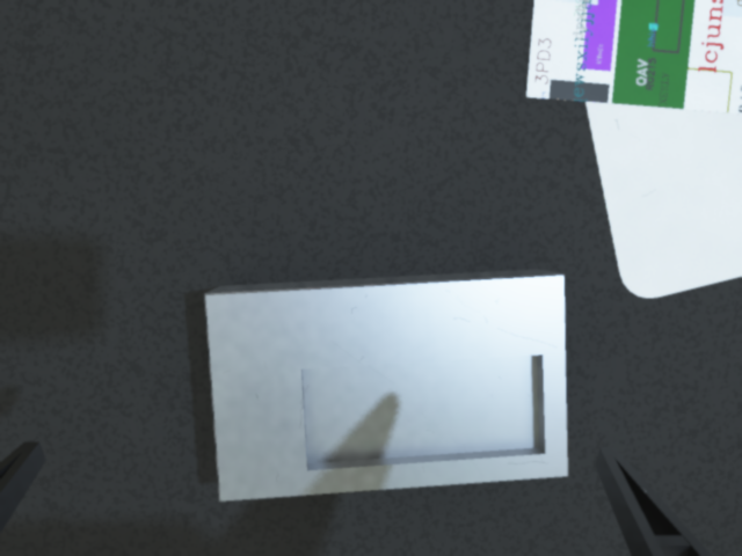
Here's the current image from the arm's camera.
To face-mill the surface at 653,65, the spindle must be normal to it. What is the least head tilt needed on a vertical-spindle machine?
0 deg
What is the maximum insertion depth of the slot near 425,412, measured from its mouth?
0.005 m
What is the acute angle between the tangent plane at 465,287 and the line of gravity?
89 deg
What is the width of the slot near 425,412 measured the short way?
0.030 m
